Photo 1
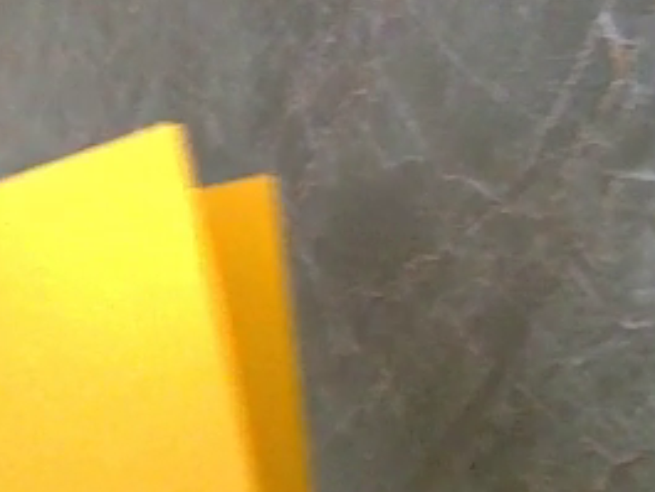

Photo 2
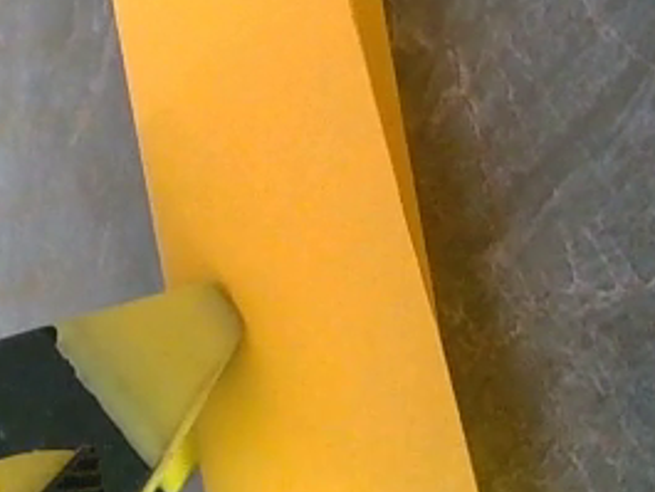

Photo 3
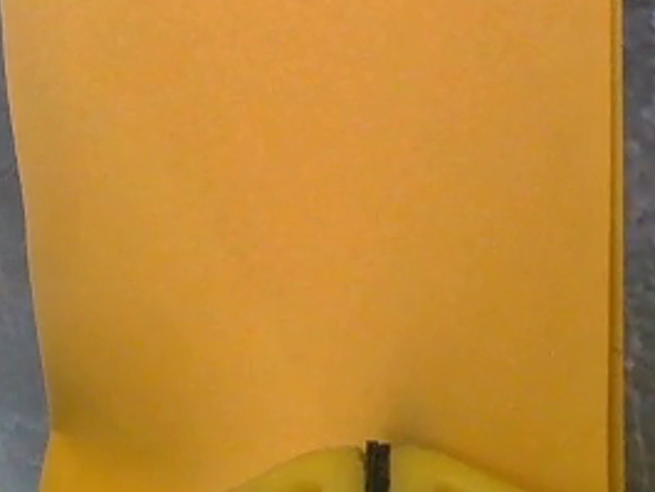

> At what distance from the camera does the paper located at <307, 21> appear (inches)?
3.6 inches
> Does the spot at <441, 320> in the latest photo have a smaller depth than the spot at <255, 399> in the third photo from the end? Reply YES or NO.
YES
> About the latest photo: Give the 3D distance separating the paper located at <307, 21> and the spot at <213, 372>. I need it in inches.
1.8 inches
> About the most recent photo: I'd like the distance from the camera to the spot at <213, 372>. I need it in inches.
4.6 inches
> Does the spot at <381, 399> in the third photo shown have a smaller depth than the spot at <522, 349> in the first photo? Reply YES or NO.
YES
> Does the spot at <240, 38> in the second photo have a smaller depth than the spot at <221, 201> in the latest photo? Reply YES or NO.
NO
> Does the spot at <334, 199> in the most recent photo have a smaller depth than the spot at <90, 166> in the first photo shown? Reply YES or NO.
YES
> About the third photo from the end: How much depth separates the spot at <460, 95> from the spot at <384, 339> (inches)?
1.7 inches
